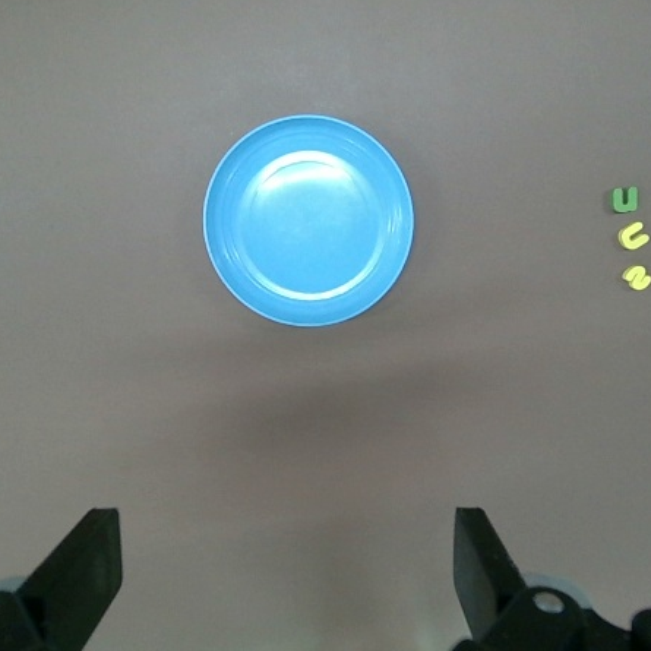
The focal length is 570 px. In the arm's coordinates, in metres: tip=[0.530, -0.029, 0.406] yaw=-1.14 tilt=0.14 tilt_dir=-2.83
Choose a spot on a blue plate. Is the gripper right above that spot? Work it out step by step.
Blue plate: at (309, 215)
Where the gripper would land: (320, 279)
Gap right in the picture ≈ -0.009 m
Gap up in the picture ≈ 0.061 m
Picture right, in the arm's axes = (cos(yaw), sin(yaw)) = (cos(-1.14), sin(-1.14)) = (0.418, -0.909)
Picture up, in the arm's axes = (-sin(yaw), cos(yaw)) = (0.909, 0.418)
Move = gap right × picture right + gap up × picture up = -0.009 × (0.418, -0.909) + 0.061 × (0.909, 0.418) = (0.052, 0.034) m
New position = tip + move = (0.530, -0.029) + (0.052, 0.034) = (0.582, 0.005) m
Length of the move = √(0.052² + 0.034²) = 0.062 m
Lined up (within 0.02 m)? 0.062 ≥ 0.02, so no
